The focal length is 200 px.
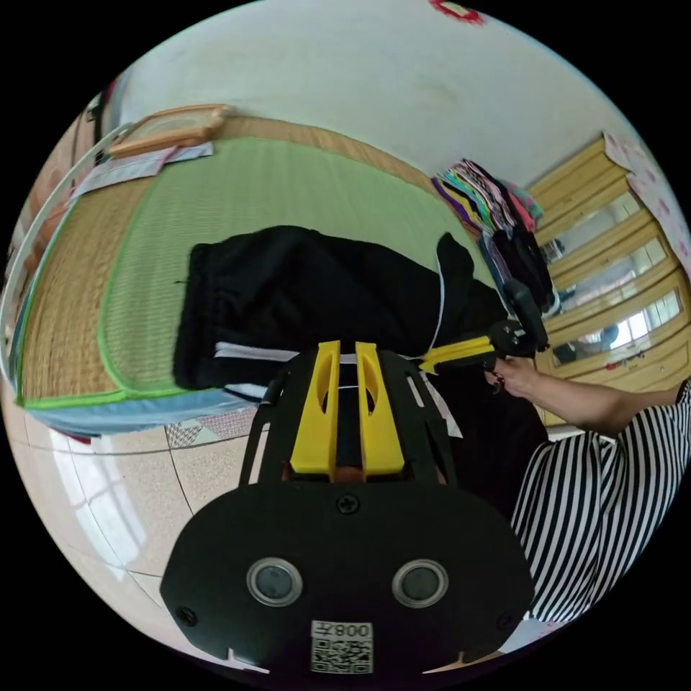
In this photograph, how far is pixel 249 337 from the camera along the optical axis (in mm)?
237

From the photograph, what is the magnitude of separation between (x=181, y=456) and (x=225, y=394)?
69.0 centimetres

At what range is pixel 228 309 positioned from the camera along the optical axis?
9.30 inches

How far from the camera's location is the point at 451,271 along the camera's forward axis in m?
0.593

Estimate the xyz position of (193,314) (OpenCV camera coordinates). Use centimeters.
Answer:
(-20.6, -5.0, 22.2)

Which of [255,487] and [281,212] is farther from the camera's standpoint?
[281,212]

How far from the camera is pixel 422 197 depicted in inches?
29.67

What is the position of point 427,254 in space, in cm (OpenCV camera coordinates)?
(25.3, -30.9, 57.4)

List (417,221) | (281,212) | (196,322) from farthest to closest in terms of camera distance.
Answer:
(417,221) > (281,212) > (196,322)

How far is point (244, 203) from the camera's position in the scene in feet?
1.076

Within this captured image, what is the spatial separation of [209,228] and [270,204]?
0.483ft

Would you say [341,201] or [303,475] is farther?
[341,201]

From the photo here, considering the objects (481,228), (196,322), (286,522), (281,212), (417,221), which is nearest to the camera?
(286,522)

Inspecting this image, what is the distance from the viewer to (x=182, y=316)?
223 mm

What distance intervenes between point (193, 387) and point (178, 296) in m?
0.140

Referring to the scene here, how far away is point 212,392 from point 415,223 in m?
0.763

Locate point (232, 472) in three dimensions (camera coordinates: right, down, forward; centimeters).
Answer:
(-46.2, 48.5, 65.3)

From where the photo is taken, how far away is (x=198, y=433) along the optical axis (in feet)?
2.087

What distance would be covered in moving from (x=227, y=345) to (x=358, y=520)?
0.245 meters

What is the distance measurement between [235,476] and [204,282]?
778 mm

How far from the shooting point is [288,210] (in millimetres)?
372

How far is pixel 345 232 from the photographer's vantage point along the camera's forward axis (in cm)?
43.0

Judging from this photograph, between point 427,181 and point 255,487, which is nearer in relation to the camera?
point 255,487
